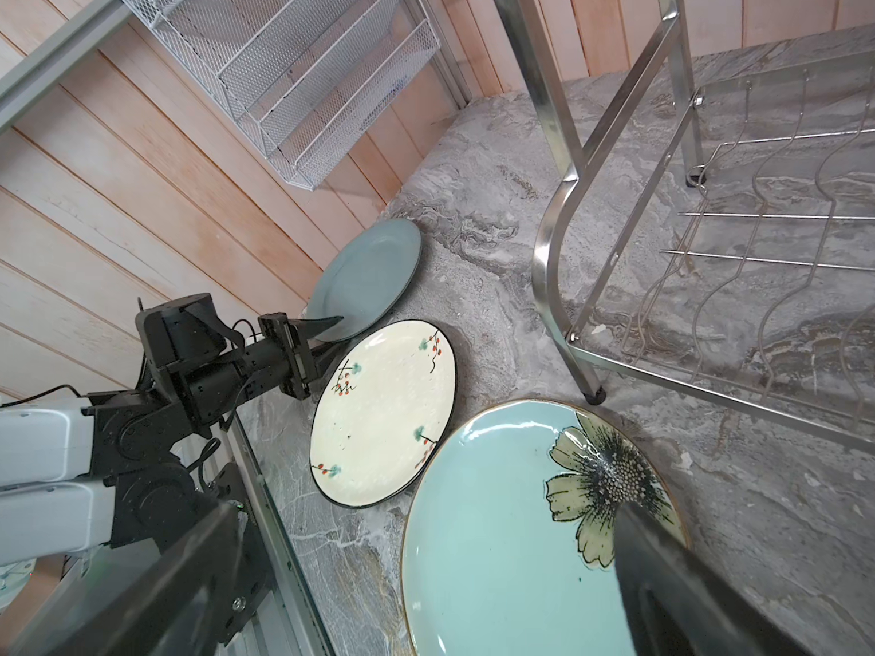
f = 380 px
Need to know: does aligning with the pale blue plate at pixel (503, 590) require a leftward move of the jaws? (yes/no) no
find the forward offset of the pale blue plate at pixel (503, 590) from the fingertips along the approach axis 96 millimetres
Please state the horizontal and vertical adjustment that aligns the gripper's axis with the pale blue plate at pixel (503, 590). right: 51 millimetres / down: 198 millimetres
